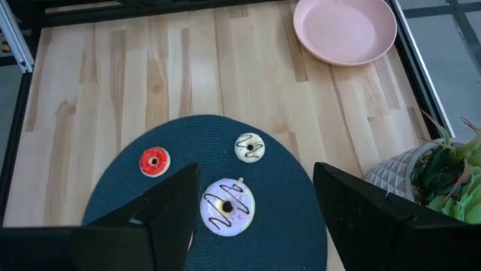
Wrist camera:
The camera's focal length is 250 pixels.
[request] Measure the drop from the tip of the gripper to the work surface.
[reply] The drop is 295 millimeters.
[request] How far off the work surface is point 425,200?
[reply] It's 133 millimeters up.
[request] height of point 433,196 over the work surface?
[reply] It's 142 millimeters up.
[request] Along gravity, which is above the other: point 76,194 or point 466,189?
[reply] It's point 466,189.
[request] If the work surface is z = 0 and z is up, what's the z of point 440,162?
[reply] Its height is 146 millimeters.
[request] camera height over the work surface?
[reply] It's 404 millimeters up.
